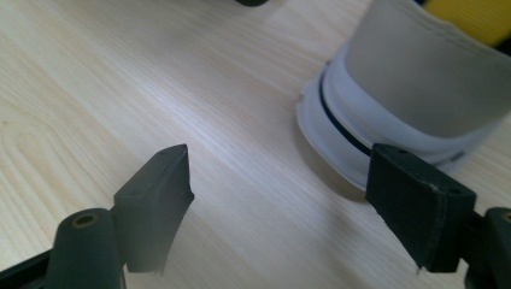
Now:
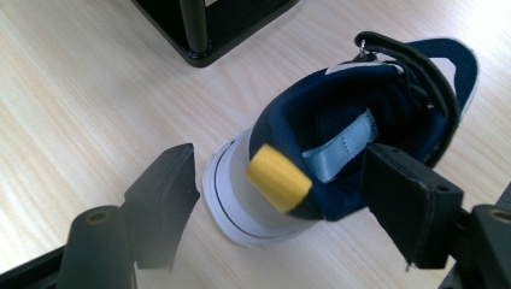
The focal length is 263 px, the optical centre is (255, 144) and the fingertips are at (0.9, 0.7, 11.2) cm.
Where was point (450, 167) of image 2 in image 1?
out of view
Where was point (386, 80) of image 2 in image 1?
out of view
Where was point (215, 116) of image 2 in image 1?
[285, 48]
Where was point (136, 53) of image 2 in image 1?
[182, 4]
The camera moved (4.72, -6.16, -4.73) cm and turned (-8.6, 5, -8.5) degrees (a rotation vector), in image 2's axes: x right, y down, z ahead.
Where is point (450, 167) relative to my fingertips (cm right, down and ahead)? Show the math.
Match in image 1: out of view, so can't triangulate
Depth by eye ≈ 21.2 cm
Right of the camera ≈ 15.9 cm
Down from the camera ≈ 1.9 cm
Offset = (right, down, depth) - fingertips = (15.9, 1.9, 21.2) - (0.9, 0.7, 11.2) = (15.0, 1.2, 10.0) cm
Between the fingers? no
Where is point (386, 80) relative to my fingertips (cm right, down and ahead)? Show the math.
Match in image 1: out of view, so can't triangulate
Depth by eye ≈ 13.6 cm
Right of the camera = (x - centre x) * depth / focal length = (386 - 255) * 13.6 / 263 = 6.8 cm
Down from the camera = (y - centre y) * depth / focal length = (80 - 144) * 13.6 / 263 = -3.3 cm
Offset = (right, down, depth) - fingertips = (6.8, -3.3, 13.6) - (0.9, 0.7, 11.2) = (5.9, -4.0, 2.4) cm
Between the fingers? no
